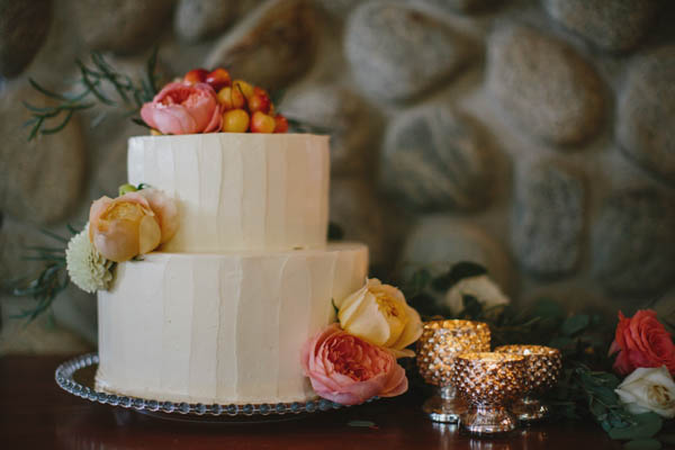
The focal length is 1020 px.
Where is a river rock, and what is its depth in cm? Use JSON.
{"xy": [543, 86], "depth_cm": 97.4}
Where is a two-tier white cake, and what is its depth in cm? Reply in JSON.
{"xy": [227, 272], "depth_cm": 77.0}
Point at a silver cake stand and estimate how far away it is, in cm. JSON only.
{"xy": [188, 412], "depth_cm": 75.0}
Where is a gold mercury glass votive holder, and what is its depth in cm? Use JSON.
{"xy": [442, 362], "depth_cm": 79.9}
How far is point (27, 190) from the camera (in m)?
0.981
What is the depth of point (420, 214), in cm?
103.9
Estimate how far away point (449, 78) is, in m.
1.015
